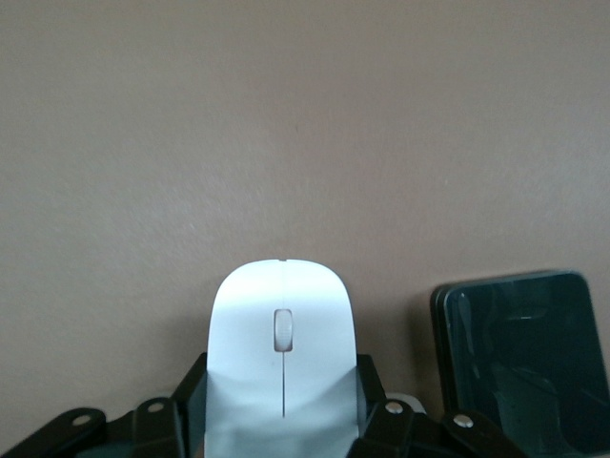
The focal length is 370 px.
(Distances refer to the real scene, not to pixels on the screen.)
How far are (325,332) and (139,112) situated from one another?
134 millimetres

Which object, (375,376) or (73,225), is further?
(73,225)

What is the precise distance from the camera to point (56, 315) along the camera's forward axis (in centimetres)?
16.2

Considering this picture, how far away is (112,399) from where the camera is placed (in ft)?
0.527

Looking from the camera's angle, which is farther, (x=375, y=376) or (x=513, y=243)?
(x=513, y=243)

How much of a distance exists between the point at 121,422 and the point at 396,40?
0.207 metres

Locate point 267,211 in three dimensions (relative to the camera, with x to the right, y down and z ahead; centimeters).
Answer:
(-1.9, -1.0, 17.6)

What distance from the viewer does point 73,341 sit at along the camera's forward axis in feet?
0.530

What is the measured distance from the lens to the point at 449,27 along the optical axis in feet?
0.643

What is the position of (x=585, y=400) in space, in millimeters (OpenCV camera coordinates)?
(127, 76, 167)

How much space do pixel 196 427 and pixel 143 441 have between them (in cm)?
4.0

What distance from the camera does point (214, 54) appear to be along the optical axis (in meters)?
0.182

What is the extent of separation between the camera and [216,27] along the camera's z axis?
0.602ft

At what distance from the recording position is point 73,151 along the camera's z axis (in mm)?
170

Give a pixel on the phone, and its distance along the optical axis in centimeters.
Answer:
[519, 358], 16.6 centimeters

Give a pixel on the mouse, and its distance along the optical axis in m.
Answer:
[281, 344], 0.140 m

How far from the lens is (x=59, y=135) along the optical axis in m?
0.171

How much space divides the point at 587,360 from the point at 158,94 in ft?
0.778

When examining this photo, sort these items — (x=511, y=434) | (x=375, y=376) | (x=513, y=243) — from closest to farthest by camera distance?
(x=375, y=376)
(x=511, y=434)
(x=513, y=243)
